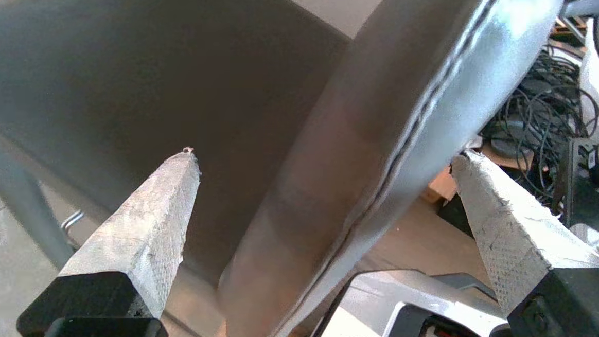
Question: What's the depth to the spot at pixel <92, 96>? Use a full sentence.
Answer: The photo places the spot at pixel <92, 96> at a depth of 31 centimetres.

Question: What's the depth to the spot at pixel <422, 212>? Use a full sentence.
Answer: The photo places the spot at pixel <422, 212> at a depth of 111 centimetres.

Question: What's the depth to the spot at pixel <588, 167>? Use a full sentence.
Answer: The photo places the spot at pixel <588, 167> at a depth of 44 centimetres.

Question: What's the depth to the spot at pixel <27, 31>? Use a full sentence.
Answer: The photo places the spot at pixel <27, 31> at a depth of 34 centimetres.

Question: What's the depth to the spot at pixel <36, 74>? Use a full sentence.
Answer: The photo places the spot at pixel <36, 74> at a depth of 31 centimetres.

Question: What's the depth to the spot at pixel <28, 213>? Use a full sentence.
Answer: The photo places the spot at pixel <28, 213> at a depth of 46 centimetres.

